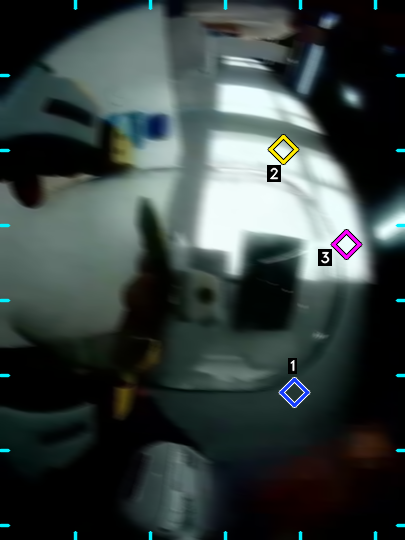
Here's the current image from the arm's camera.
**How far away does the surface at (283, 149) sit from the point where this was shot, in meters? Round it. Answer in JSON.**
{"estimate_m": 1.7}

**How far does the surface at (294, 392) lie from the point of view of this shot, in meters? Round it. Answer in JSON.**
{"estimate_m": 1.0}

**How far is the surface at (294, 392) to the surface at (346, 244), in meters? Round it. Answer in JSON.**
{"estimate_m": 1.5}

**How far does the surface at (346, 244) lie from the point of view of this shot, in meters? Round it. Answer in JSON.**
{"estimate_m": 1.4}

